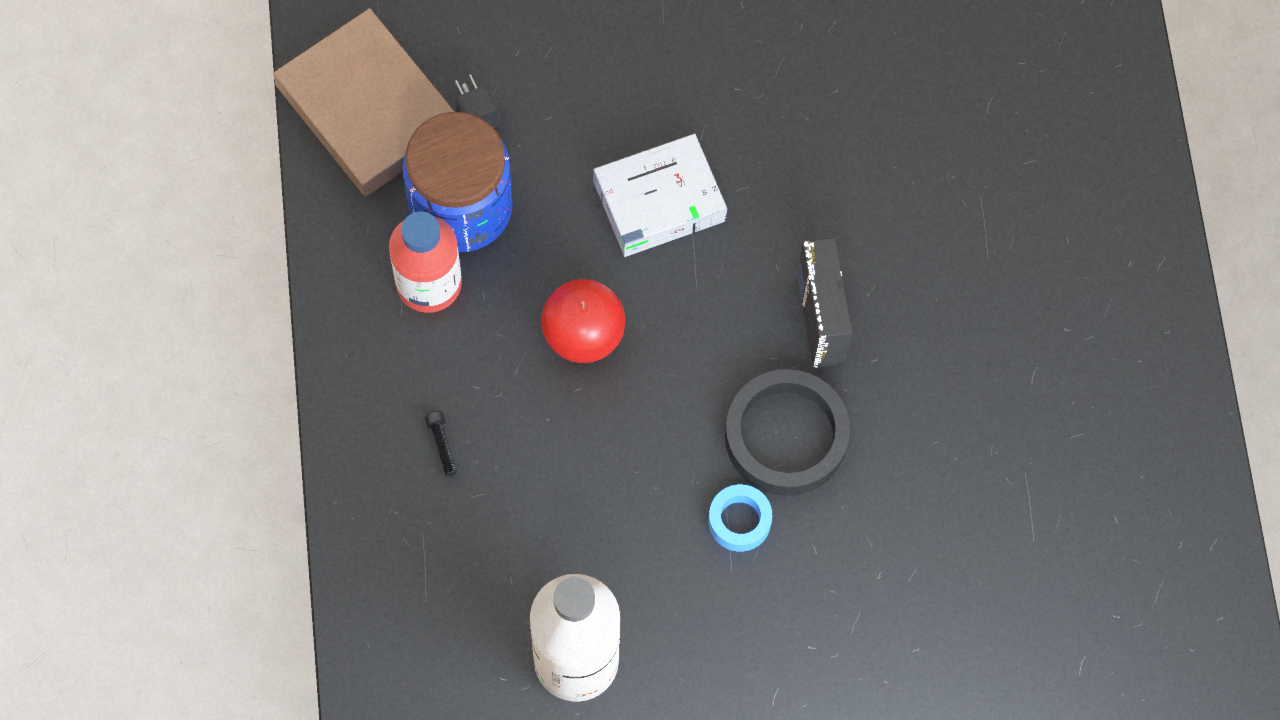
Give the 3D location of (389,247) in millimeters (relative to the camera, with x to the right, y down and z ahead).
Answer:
(-199, -89, 2204)

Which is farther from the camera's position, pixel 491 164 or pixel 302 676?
pixel 302 676

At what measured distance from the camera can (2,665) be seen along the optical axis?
9.705ft

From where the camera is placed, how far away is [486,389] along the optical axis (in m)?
2.249

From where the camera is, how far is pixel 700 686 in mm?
2168

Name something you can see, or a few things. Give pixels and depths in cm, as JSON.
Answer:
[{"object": "bolt", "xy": [441, 441], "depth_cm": 222.0}, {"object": "box", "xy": [361, 98], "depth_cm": 230.5}]

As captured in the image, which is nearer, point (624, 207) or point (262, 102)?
point (624, 207)

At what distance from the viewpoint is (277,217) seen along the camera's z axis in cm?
313.7

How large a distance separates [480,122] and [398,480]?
0.965ft

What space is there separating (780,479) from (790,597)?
9.4 centimetres

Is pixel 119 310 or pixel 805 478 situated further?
pixel 119 310

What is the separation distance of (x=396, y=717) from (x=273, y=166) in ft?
3.745

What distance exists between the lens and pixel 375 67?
2.315 meters

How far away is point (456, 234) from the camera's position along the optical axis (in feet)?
7.369

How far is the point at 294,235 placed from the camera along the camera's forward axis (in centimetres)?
229.2

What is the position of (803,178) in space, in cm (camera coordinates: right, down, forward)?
(13.7, -15.2, 231.5)

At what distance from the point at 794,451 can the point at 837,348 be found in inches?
3.57

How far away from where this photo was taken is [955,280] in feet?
7.502
